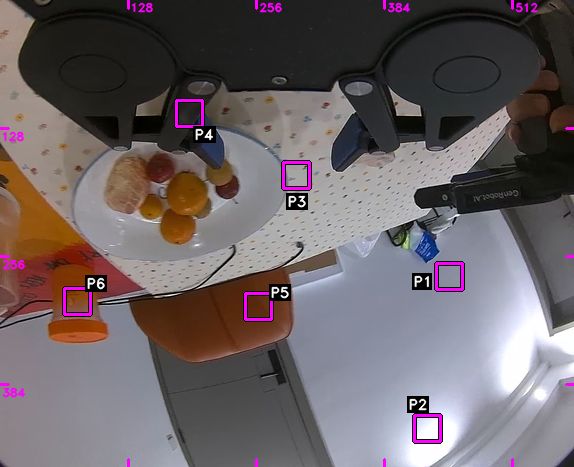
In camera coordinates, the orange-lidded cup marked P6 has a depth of 294 mm.
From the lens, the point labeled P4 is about 69 mm away.
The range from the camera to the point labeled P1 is 1876 mm.
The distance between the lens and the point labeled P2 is 1331 mm.
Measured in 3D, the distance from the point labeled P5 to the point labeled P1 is 1909 mm.
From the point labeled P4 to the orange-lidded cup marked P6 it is 373 mm.
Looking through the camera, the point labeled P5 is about 663 mm away.
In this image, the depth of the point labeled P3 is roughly 312 mm.
